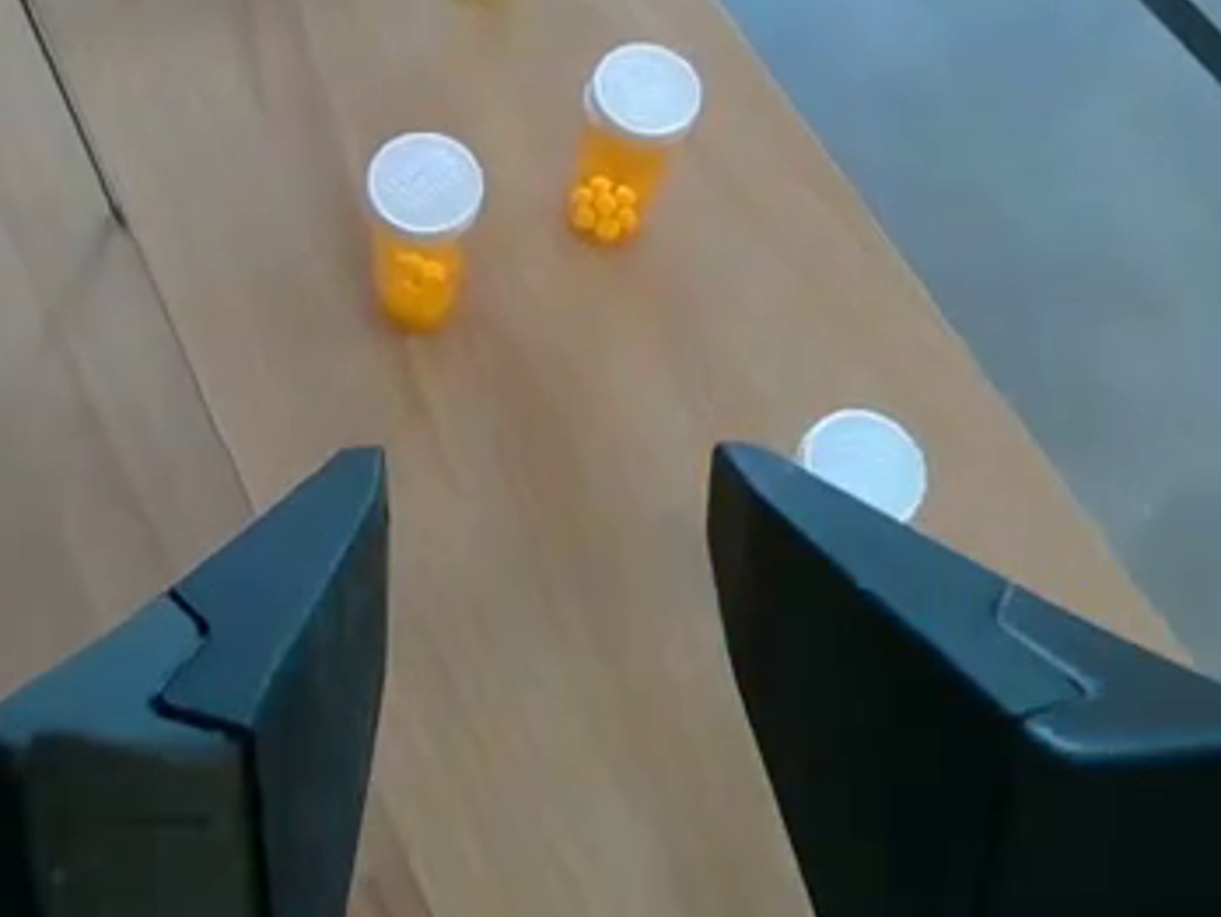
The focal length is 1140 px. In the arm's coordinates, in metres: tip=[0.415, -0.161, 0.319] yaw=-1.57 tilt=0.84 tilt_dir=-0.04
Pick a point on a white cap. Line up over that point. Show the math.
White cap: pixel (862, 453)
Spot straight below the gripper: (468, 723)
Offset right in the picture ≈ 0.079 m
Offset up in the picture ≈ 0.047 m
Picture right, in the arm's axes = (cos(yaw), sin(yaw)) = (cos(-1.57), sin(-1.57)) = (0.001, -1.000)
Picture up, in the arm's axes = (-sin(yaw), cos(yaw)) = (1.000, 0.001)
Move = offset right × picture right + offset up × picture up = 0.079 × (0.001, -1.000) + 0.047 × (1.000, 0.001) = (0.047, -0.079) m
New position = tip + move = (0.415, -0.161) + (0.047, -0.079) = (0.462, -0.240) m
Length of the move = √(0.047² + (-0.079)²) = 0.092 m
Lined up before the move (within 0.02 m)? 0.092 ≥ 0.02, so no
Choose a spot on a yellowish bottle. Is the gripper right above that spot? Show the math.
Yellowish bottle: pixel (641, 89)
Spot straight below the gripper: (468, 723)
Offset right in the picture ≈ 0.038 m
Offset up in the picture ≈ 0.136 m
Picture right, in the arm's axes = (cos(yaw), sin(yaw)) = (cos(-1.57), sin(-1.57)) = (0.001, -1.000)
Picture up, in the arm's axes = (-sin(yaw), cos(yaw)) = (1.000, 0.001)
Move = offset right × picture right + offset up × picture up = 0.038 × (0.001, -1.000) + 0.136 × (1.000, 0.001) = (0.136, -0.038) m
New position = tip + move = (0.415, -0.161) + (0.136, -0.038) = (0.551, -0.199) m
Length of the move = √(0.136² + (-0.038)²) = 0.141 m
Lined up (within 0.02 m)? 0.141 ≥ 0.02, so no
